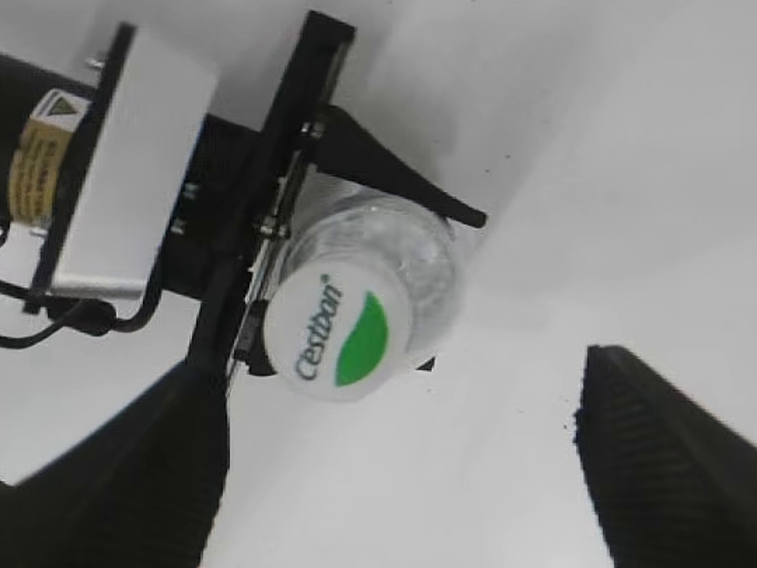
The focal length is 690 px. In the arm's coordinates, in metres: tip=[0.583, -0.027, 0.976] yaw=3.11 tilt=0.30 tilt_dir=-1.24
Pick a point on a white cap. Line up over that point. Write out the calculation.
White cap: pixel (339, 317)
Going straight down, the gripper lands at: (418, 355)
Gap right in the picture ≈ -0.015 m
Gap up in the picture ≈ 0.010 m
Picture right, in the arm's axes = (cos(yaw), sin(yaw)) = (cos(3.11), sin(3.11)) = (-1.000, 0.032)
Picture up, in the arm's axes = (-sin(yaw), cos(yaw)) = (-0.032, -1.000)
Move = gap right · picture right + gap up · picture up = -0.015 · (-1.000, 0.032) + 0.010 · (-0.032, -1.000) = (0.015, -0.010) m
Goal = tip + move = (0.583, -0.027) + (0.015, -0.010) = (0.598, -0.037) m
Length of the move = √(0.015² + (-0.010)²) = 0.018 m
Lined up before the move (within 0.02 m)? 0.018 < 0.02, so yes
